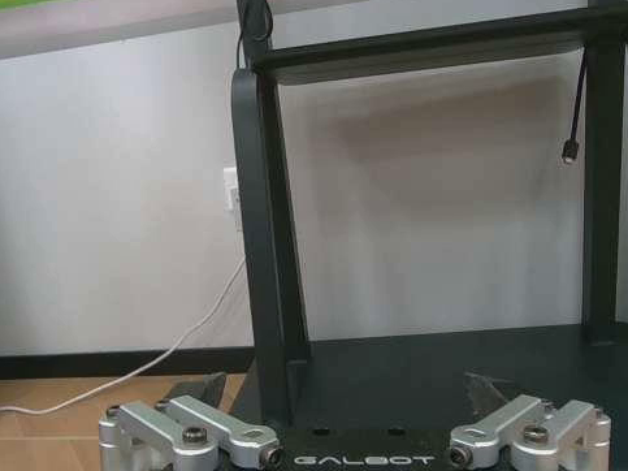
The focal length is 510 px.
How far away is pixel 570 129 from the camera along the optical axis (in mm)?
893

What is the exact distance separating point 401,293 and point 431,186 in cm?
21.6

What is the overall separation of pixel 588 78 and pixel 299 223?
543mm

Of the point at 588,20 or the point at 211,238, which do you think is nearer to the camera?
the point at 588,20

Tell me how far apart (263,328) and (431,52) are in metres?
0.434

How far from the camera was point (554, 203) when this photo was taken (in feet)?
3.022

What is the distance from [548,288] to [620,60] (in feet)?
1.348

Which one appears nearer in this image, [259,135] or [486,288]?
[259,135]

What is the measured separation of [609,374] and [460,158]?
1.422 ft

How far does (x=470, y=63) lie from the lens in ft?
2.756

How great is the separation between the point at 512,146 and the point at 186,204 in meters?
0.630

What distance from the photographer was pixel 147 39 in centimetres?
97.2

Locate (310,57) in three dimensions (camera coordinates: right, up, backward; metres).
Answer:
(-0.005, 0.219, -0.644)

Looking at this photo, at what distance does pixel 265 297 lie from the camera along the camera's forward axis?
0.711m

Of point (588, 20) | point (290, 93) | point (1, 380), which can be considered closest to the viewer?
point (588, 20)

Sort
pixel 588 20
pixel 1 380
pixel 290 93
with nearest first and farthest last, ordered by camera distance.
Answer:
pixel 588 20
pixel 290 93
pixel 1 380

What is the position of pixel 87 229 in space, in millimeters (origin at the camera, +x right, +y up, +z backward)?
(-477, 11, -1080)

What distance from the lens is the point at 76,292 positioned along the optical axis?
1.119m

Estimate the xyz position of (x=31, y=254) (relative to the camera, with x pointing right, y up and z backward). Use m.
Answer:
(-0.616, -0.042, -1.114)

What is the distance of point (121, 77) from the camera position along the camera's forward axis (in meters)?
0.996

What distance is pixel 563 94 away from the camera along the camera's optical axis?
882mm

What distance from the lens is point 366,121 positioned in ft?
3.095

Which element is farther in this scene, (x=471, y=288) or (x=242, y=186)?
(x=471, y=288)
